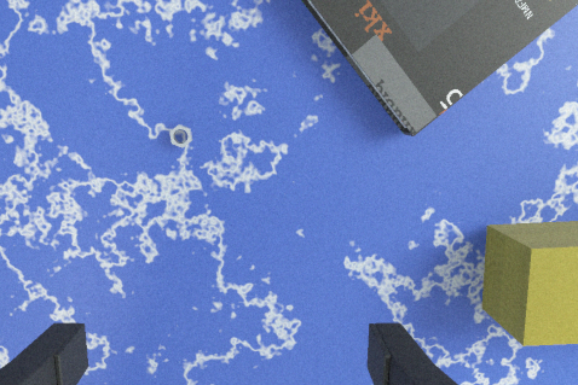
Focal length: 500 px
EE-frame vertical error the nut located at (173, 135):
5 cm up.
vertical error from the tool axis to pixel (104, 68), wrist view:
8 cm up.
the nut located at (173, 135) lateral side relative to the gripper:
Left.
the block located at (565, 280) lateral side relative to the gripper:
Right.
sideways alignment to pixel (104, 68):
6 cm left.
